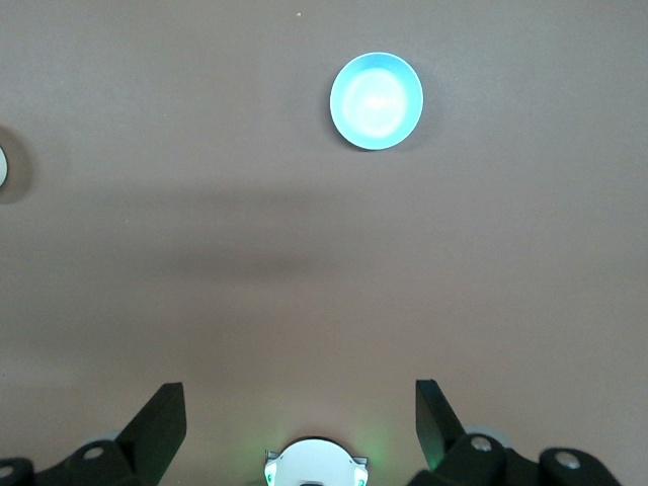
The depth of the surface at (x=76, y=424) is 73.9 centimetres.
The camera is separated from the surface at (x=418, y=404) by 14.4 centimetres.
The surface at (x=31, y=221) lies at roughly 62.7 centimetres from the camera.
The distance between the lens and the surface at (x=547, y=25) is 50.9 centimetres.
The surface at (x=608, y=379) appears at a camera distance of 64.5 centimetres.
